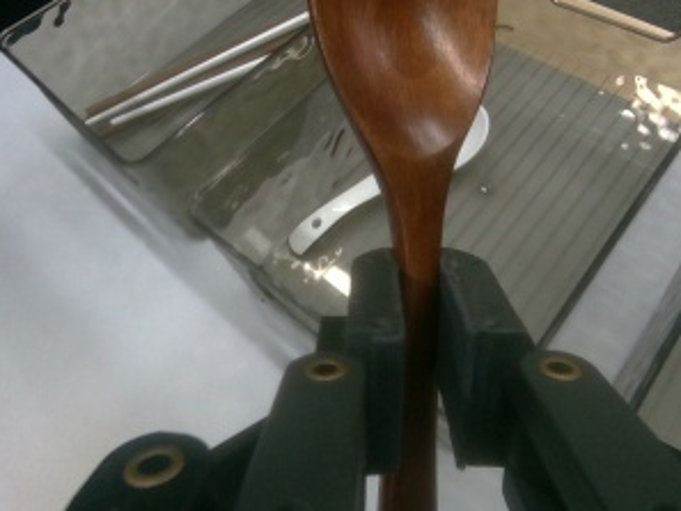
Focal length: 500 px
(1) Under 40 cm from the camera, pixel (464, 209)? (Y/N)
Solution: Y
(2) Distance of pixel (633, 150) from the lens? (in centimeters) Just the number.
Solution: 28.2
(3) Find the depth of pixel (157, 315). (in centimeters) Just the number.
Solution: 28.6
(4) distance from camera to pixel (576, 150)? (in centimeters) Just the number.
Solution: 28.8
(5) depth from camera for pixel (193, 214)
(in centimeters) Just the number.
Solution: 21.8
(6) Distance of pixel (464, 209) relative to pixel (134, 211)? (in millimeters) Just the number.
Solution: 206
